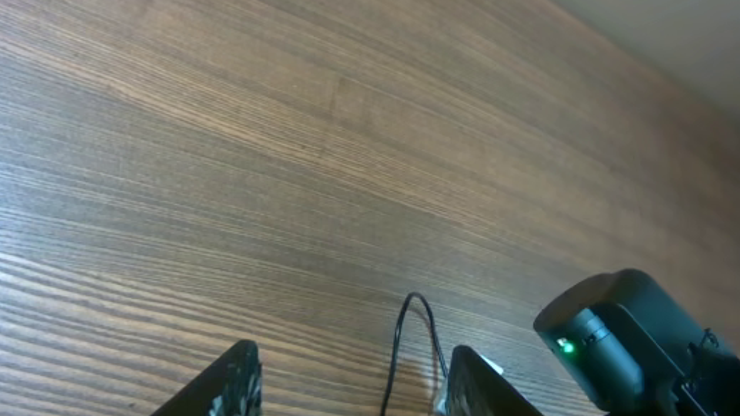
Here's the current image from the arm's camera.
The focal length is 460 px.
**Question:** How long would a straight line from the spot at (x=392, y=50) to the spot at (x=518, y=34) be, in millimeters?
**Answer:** 209 millimetres

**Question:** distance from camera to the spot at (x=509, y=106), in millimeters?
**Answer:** 525 millimetres

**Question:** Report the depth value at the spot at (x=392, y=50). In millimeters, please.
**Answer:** 461 millimetres

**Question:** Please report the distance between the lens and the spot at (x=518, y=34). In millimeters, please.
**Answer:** 577 millimetres

